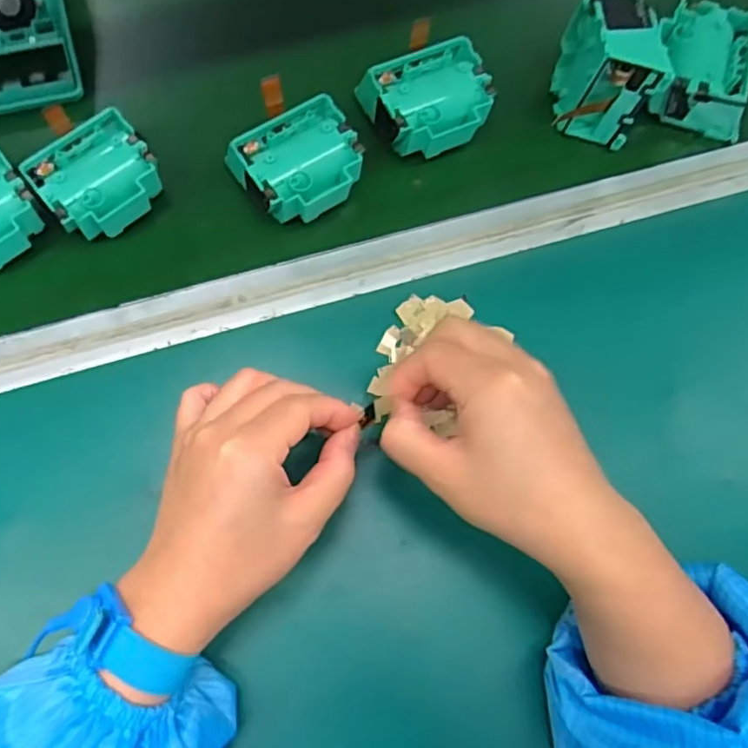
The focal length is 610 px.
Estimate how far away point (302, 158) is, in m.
0.387
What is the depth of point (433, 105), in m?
0.398
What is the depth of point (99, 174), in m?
0.384
